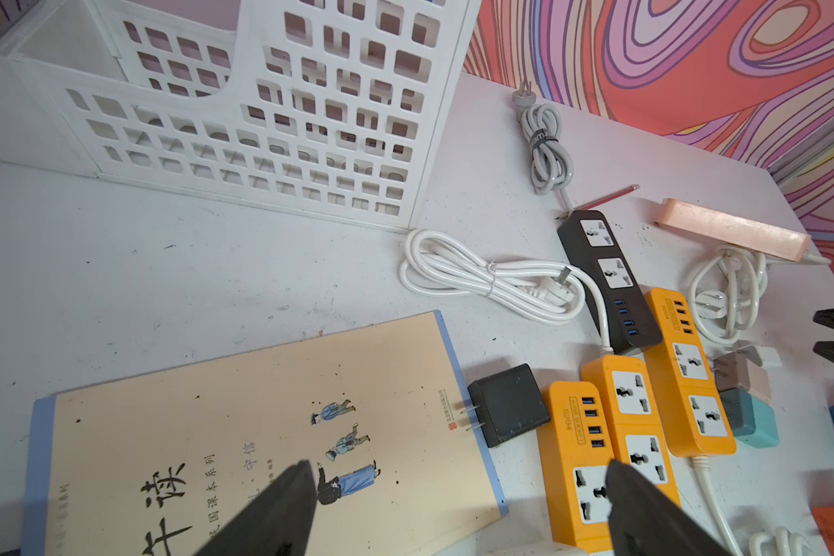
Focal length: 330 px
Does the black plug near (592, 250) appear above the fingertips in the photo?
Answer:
Yes.
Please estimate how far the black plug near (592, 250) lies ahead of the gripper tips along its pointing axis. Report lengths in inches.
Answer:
Ignoring sideways offset, the black plug near (592, 250) is ahead of the fingertips along the approach axis by 11.2 inches.
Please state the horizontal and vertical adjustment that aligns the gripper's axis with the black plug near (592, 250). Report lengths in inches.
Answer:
To line the gripper up with the black plug near (592, 250) in its own frame, it should move 5.9 inches to the right and 1.5 inches down.
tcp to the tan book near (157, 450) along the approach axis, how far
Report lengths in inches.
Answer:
Moving straight along its axis, the tool tip reaches the level of the tan book near (157, 450) after 3.2 inches.
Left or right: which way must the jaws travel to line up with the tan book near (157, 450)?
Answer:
The lateral correction needed for the tan book near (157, 450) is to the left.
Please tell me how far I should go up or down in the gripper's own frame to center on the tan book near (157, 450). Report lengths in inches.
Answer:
The up/down offset of the tan book near (157, 450) from the tool axis, in the gripper's frame, is 3.3 inches down.
